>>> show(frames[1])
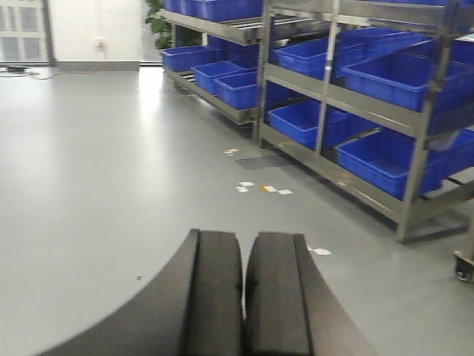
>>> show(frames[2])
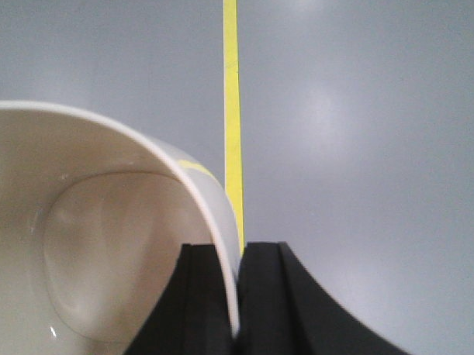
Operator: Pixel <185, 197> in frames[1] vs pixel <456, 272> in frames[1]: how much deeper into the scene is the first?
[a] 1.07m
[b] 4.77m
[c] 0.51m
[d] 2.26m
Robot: [c] 0.51m
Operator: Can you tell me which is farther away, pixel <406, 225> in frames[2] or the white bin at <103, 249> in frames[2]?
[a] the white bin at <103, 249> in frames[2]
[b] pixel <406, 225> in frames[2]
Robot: [b] pixel <406, 225> in frames[2]
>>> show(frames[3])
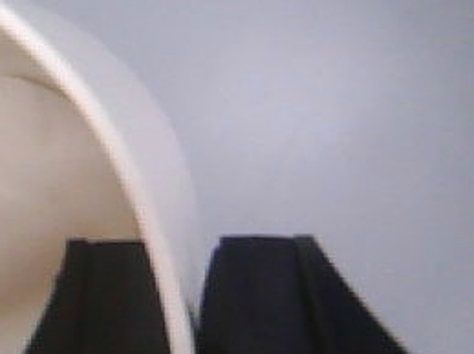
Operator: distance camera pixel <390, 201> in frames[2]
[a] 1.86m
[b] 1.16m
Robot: [b] 1.16m
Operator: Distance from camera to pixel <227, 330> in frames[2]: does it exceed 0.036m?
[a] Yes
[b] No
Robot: [a] Yes
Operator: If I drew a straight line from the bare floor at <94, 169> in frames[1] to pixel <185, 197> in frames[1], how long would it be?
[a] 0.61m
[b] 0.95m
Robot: [a] 0.61m
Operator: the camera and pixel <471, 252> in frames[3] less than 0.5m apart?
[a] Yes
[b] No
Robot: [b] No
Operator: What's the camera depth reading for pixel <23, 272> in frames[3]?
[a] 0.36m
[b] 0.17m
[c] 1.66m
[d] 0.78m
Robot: [b] 0.17m
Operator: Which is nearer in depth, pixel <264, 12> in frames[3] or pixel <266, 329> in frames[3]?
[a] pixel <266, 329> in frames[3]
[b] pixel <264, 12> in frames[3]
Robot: [a] pixel <266, 329> in frames[3]
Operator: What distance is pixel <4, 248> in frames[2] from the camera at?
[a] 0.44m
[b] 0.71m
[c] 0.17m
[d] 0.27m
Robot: [c] 0.17m
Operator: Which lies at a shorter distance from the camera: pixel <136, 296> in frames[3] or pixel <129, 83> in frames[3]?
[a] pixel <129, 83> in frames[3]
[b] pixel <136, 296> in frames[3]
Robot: [b] pixel <136, 296> in frames[3]
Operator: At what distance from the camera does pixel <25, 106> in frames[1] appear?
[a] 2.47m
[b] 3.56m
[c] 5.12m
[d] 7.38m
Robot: [b] 3.56m
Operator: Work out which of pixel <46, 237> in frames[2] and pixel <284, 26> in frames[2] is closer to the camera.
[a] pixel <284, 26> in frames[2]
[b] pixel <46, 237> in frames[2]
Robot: [b] pixel <46, 237> in frames[2]
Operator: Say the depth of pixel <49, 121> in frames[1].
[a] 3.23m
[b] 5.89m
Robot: [a] 3.23m
